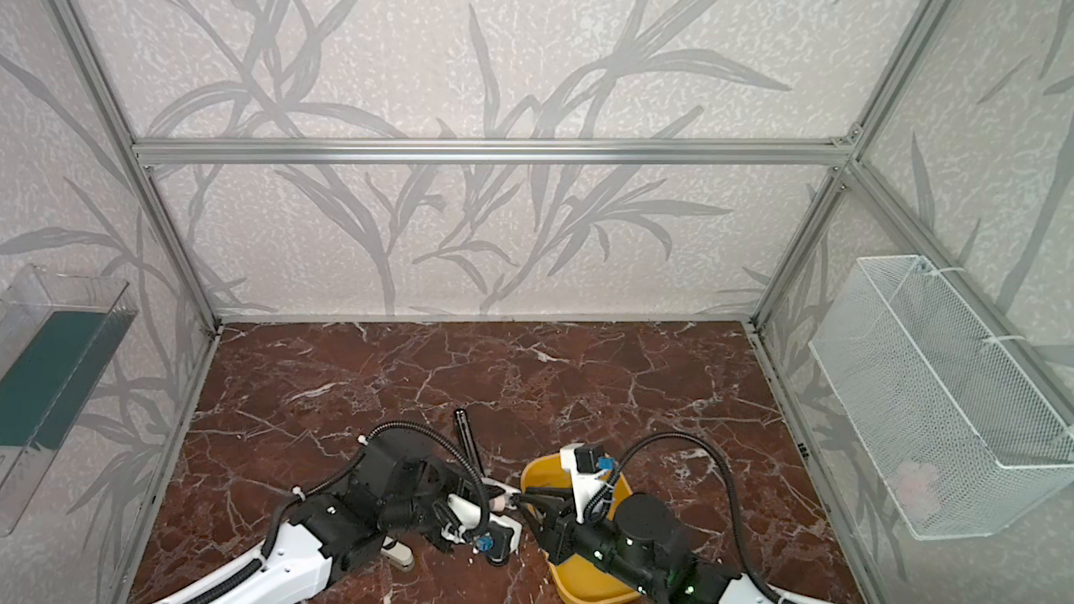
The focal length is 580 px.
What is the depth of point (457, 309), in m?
1.263
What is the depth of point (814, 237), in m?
1.084
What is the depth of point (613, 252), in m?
1.162
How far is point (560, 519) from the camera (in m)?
0.690
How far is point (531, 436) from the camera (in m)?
1.053
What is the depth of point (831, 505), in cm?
100.2
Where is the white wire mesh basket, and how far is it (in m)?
(940, 444), 0.799 m
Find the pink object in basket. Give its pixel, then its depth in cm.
(915, 479), 75.0 cm
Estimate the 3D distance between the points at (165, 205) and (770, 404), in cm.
118.2
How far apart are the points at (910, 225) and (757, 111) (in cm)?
28.9
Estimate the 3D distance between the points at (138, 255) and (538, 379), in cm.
76.3
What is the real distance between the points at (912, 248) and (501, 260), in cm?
66.4
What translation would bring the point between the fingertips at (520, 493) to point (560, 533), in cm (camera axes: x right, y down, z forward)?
3.7, 2.6, -10.2
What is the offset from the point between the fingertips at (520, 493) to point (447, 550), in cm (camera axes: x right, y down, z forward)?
-9.8, 4.7, -10.0
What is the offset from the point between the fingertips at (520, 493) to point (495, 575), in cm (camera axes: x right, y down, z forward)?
-2.8, 14.9, 10.6
